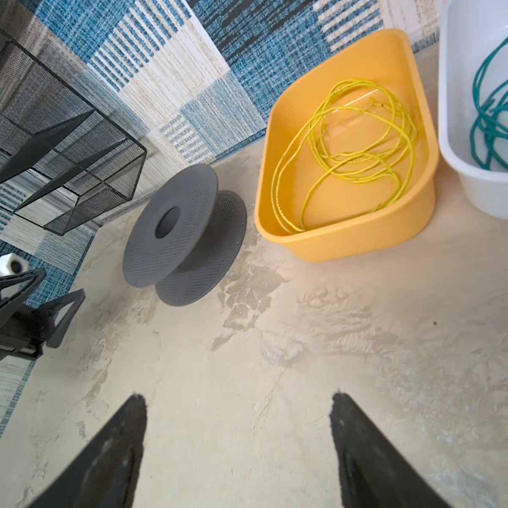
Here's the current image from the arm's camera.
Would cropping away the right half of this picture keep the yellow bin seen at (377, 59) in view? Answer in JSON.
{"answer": "no"}
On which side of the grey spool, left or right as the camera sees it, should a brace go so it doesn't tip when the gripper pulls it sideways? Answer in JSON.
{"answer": "right"}
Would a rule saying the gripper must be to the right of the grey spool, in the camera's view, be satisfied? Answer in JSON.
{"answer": "yes"}
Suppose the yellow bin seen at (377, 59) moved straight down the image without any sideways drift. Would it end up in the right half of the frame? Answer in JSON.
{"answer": "yes"}
